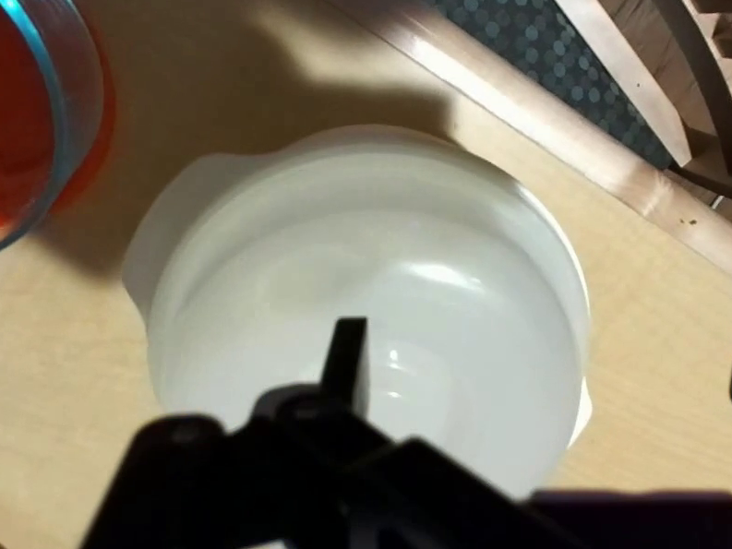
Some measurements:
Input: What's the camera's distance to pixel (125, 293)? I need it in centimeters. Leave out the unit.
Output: 40.6
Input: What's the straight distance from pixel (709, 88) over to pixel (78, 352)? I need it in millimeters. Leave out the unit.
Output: 570
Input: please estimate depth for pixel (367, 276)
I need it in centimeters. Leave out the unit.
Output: 24.8
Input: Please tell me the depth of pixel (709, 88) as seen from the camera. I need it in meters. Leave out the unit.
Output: 0.607
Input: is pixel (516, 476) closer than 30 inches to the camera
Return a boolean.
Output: True
